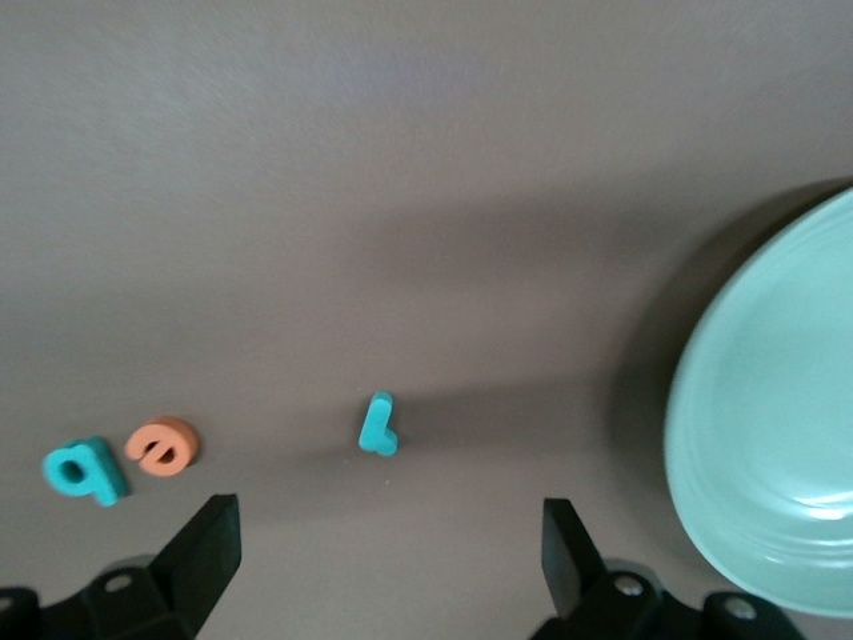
In the wrist image, what vertical offset does the blue plate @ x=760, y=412 have from the end effector's pointing axis (cm)?
up 1.3 centimetres
The blue plate right of the gripper?
[A] No
[B] Yes
B
How far in front of the tool tip does the blue plate sit along the approach axis, ignoring sideways offset?
[A] 6.0 centimetres
[B] 4.2 centimetres
A
